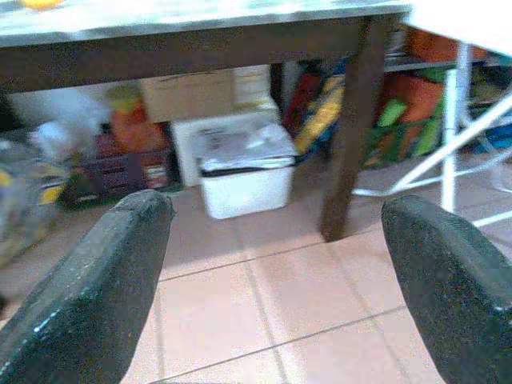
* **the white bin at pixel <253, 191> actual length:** 0.287 meters
